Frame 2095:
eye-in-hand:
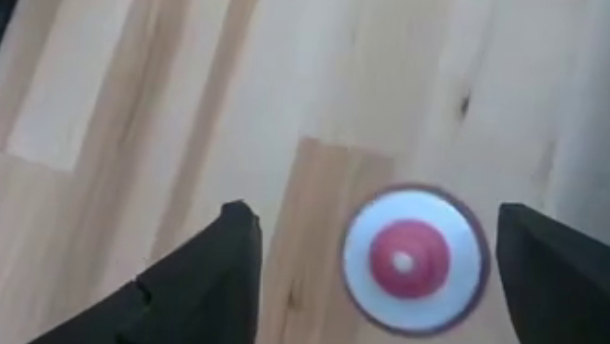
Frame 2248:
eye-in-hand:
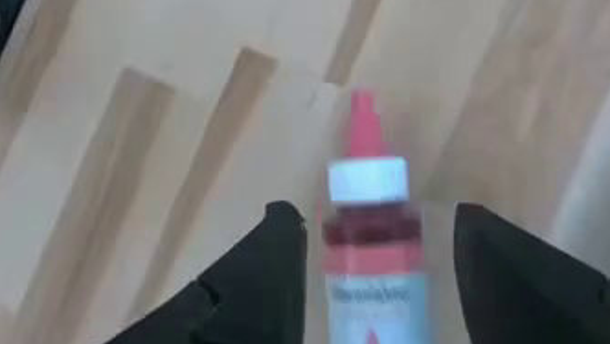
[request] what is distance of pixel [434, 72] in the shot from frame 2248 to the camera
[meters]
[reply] 0.223 meters
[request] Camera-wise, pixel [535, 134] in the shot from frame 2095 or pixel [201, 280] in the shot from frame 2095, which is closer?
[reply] pixel [201, 280] in the shot from frame 2095
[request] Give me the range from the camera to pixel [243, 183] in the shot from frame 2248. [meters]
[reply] 0.236 meters
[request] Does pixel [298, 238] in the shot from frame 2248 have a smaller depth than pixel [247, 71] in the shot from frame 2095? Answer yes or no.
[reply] yes
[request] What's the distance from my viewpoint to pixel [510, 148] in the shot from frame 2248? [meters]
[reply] 0.218 meters
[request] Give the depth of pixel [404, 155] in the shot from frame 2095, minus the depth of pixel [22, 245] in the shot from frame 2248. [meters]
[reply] -0.035 meters
